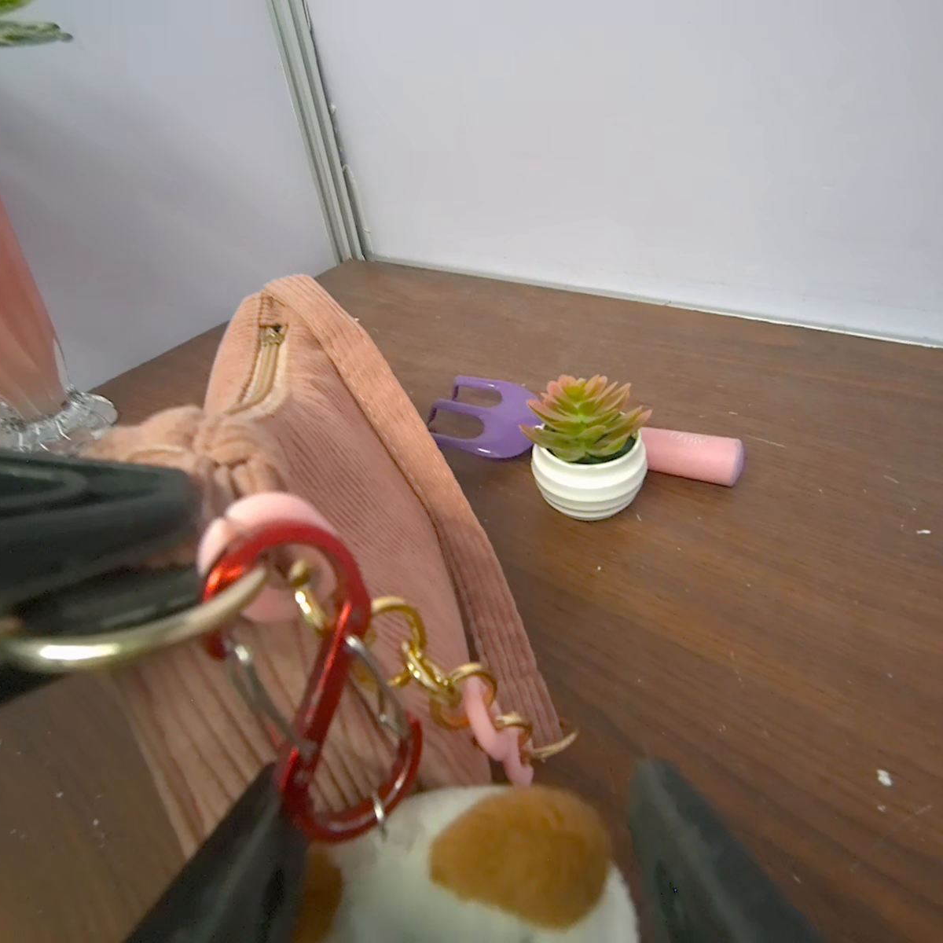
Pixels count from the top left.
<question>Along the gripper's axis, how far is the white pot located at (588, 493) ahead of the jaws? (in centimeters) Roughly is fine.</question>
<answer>19</answer>
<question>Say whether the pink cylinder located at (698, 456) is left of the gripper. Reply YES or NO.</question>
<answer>NO</answer>
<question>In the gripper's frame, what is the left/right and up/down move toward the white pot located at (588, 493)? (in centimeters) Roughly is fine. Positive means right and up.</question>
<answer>7, -5</answer>
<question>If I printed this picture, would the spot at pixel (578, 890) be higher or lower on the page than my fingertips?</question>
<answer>lower</answer>
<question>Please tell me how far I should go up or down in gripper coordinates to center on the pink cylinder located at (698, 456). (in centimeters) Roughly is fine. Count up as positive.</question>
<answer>-4</answer>
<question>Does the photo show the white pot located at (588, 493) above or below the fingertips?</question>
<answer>above</answer>
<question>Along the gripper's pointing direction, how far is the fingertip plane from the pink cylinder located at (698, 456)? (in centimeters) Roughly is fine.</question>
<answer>22</answer>
